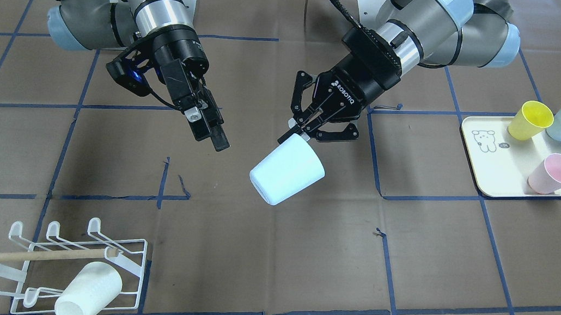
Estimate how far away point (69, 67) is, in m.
1.004
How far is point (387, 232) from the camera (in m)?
0.828
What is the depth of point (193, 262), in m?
0.775
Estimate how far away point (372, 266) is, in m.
0.790
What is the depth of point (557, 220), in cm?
86.2
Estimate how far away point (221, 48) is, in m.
1.059
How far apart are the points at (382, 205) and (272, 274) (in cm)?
28.4
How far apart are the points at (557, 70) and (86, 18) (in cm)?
118.1
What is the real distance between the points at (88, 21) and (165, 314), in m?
0.546
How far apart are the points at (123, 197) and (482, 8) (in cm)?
79.7
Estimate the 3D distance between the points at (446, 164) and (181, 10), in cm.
68.4
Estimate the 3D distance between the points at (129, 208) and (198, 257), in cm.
19.4
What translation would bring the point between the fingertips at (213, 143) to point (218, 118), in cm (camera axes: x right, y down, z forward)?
-0.5, -3.8, 4.9
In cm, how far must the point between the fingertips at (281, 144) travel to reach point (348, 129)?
9.6
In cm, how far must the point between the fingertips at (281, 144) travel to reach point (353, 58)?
15.6
